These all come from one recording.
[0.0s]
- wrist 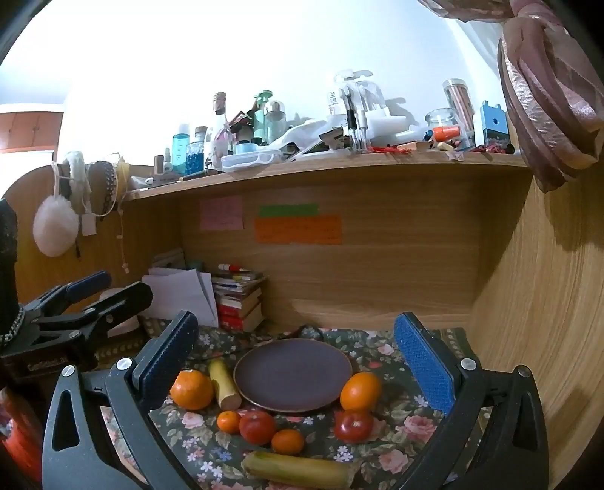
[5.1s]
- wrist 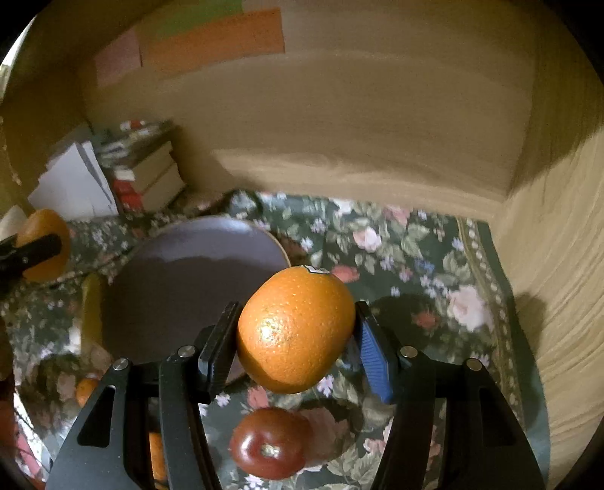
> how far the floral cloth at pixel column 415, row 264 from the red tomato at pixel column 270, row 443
222 mm.
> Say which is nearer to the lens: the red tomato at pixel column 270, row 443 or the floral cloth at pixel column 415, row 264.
The red tomato.
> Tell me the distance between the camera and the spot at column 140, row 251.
228 mm.
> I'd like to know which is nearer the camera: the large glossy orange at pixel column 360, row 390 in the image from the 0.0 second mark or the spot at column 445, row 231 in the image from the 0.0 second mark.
The large glossy orange at pixel column 360, row 390 in the image from the 0.0 second mark.
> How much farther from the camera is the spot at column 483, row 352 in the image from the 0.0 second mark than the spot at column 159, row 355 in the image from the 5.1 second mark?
146 mm.
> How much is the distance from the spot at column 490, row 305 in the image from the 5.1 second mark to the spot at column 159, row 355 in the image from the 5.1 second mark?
318 mm.
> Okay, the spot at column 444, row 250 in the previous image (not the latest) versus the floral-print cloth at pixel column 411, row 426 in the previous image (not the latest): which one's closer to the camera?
The floral-print cloth at pixel column 411, row 426 in the previous image (not the latest).
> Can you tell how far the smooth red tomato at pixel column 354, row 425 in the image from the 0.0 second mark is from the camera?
208 mm.
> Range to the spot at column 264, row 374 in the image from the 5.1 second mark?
81 mm.
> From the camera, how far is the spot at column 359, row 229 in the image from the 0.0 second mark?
473 mm.
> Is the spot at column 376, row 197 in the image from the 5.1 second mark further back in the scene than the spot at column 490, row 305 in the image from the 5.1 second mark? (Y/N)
Y.
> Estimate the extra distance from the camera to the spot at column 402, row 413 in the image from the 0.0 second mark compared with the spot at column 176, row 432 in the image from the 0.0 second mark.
37 mm.
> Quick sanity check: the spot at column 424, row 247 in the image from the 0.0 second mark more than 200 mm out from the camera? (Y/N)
Y.
